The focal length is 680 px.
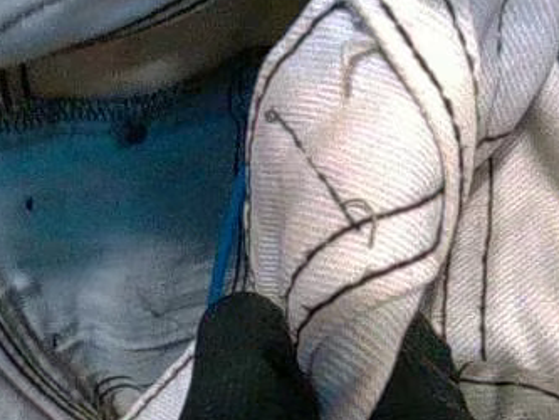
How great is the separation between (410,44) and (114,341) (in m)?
0.135

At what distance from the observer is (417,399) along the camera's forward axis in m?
0.064

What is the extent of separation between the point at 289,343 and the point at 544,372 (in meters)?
0.049

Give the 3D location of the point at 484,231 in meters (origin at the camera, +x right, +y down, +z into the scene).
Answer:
(0.033, 0.003, 0.109)

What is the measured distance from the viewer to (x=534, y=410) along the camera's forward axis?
0.093m

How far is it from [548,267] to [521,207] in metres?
0.010

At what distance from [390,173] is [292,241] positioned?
13 millimetres

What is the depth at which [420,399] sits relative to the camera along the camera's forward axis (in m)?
0.064

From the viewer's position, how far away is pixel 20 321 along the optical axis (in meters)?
0.169

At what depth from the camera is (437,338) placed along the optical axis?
0.075 m

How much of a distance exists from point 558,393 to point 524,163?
0.036 meters

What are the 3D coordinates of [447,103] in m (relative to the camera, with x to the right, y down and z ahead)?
(0.016, -0.010, 0.067)

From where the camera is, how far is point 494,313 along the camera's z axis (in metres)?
0.105

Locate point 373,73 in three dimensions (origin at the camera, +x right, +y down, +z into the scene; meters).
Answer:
(0.009, -0.013, 0.068)

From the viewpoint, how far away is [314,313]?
0.222 ft

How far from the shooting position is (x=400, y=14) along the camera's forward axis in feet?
0.227

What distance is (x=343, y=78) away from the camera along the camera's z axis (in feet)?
0.227
